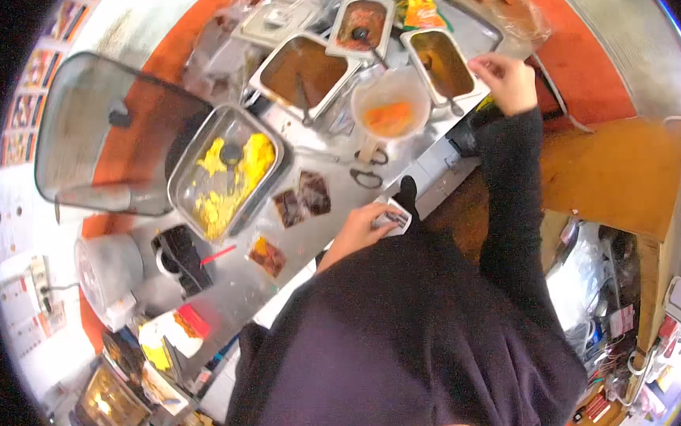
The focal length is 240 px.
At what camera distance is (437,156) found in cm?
131.3

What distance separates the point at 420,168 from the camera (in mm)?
1316

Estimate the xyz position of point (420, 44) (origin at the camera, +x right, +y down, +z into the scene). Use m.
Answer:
(0.173, -0.390, 0.432)

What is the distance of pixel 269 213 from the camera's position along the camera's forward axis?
1.795 feet

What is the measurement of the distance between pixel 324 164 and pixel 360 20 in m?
0.350

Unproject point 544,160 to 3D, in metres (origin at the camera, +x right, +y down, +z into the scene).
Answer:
(0.674, -0.184, 0.577)

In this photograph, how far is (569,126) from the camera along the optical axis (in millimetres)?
536

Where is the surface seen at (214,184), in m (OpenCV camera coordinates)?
(-0.322, -0.073, 0.552)

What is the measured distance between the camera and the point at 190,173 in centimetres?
52.7

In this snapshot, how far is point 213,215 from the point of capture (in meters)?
0.547

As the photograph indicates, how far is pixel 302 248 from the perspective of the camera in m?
0.556

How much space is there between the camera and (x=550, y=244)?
1.686 ft

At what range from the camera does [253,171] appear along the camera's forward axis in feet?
1.587
